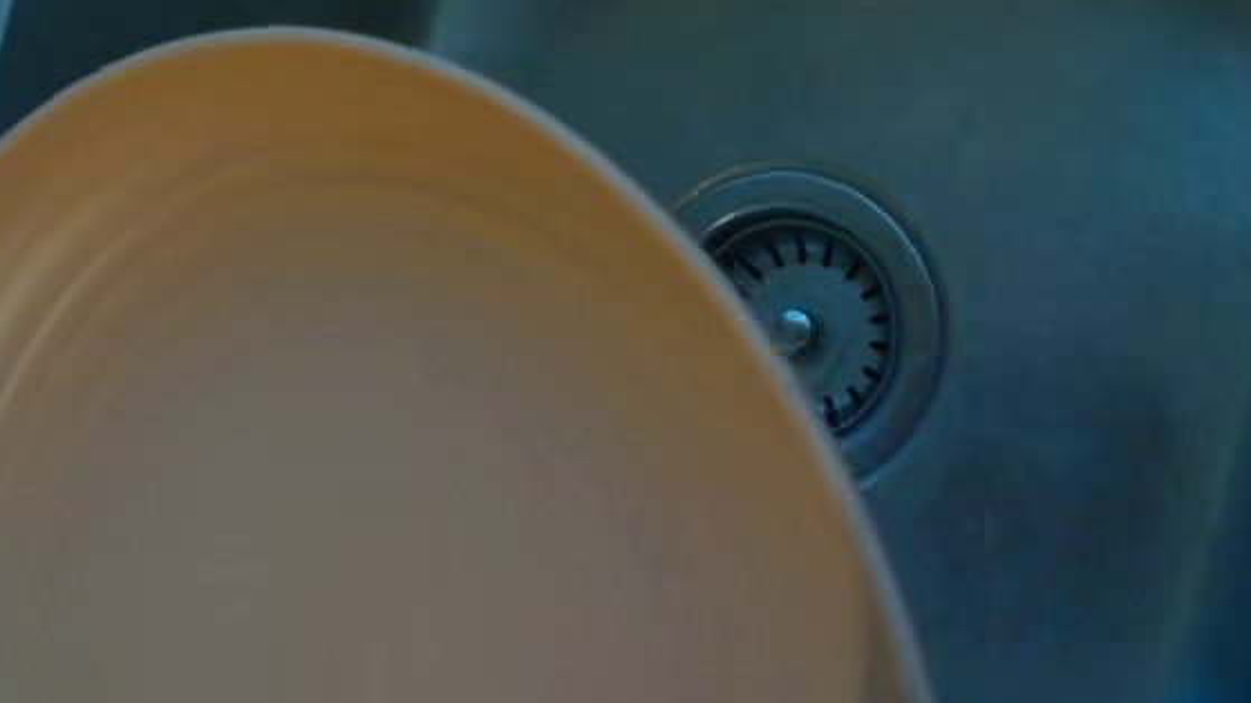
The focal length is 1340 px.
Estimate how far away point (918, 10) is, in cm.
48.3
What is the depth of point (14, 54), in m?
0.425
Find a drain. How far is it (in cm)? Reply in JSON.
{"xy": [815, 256], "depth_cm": 48.7}
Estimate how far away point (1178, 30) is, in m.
0.442
